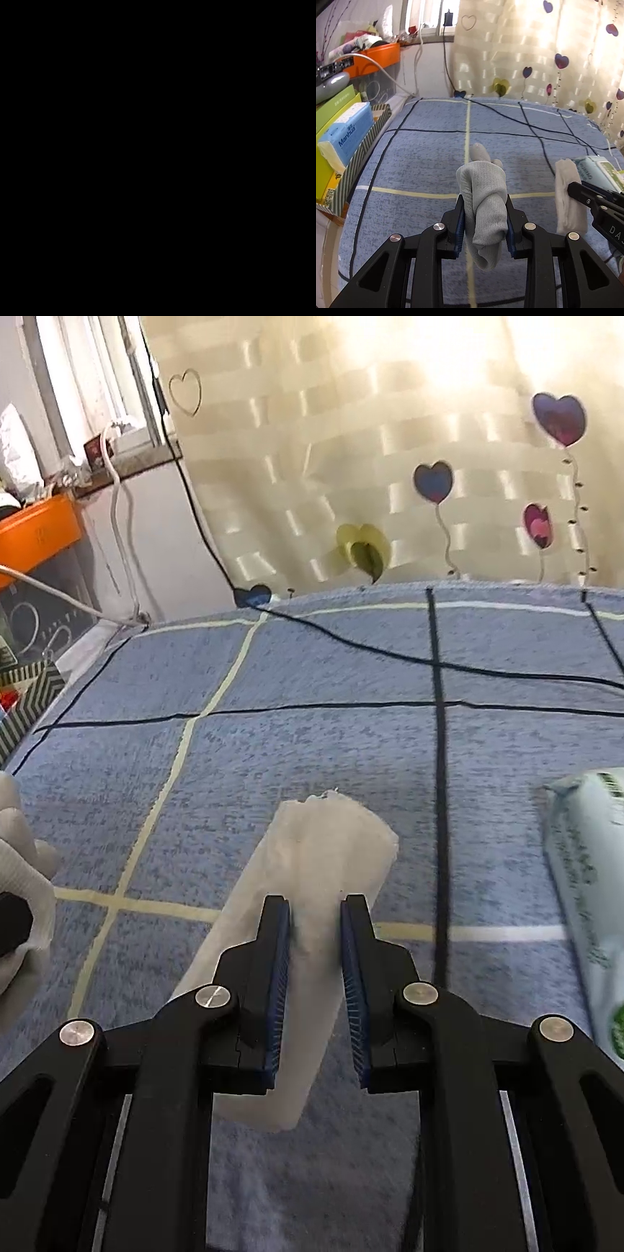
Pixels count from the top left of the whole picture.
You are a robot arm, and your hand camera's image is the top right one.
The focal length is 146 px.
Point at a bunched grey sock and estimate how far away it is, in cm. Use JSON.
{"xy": [484, 201], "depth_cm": 9.0}
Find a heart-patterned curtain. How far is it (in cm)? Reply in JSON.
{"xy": [566, 54], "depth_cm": 37.6}
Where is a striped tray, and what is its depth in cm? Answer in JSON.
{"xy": [357, 156], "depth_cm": 20.4}
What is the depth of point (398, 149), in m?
0.25
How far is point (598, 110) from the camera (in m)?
0.50
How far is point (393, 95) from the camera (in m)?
0.45
